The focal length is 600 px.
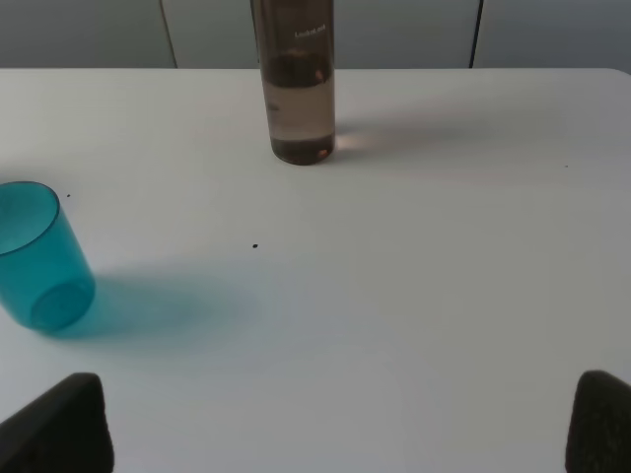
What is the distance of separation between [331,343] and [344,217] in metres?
0.12

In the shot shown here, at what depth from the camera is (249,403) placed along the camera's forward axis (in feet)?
1.29

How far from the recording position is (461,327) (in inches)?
16.87

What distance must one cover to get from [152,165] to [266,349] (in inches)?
8.94

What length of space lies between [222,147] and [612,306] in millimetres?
357

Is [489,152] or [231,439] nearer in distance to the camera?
[231,439]

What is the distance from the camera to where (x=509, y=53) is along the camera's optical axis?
0.79 meters

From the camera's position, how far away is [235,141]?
0.58m

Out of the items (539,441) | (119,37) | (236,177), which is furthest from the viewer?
(119,37)

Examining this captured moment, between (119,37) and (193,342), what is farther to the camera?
(119,37)

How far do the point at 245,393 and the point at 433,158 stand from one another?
285 millimetres

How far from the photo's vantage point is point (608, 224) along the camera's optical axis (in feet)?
1.63

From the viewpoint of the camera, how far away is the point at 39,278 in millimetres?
385

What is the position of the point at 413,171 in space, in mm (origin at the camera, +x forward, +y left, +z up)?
(544, -87, 60)

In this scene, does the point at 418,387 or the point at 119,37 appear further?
the point at 119,37

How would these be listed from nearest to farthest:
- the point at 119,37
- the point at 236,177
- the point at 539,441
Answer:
the point at 539,441 → the point at 236,177 → the point at 119,37

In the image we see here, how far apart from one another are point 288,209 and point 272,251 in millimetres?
50

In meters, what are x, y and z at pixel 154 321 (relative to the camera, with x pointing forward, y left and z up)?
(0.437, 0.118, -0.061)

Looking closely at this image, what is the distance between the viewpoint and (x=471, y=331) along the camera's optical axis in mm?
426

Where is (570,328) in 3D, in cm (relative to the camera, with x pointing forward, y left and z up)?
(42.7, -17.8, -6.4)

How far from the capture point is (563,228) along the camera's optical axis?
0.49 metres

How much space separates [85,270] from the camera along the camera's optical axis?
43.2 cm

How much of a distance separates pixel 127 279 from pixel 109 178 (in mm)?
120
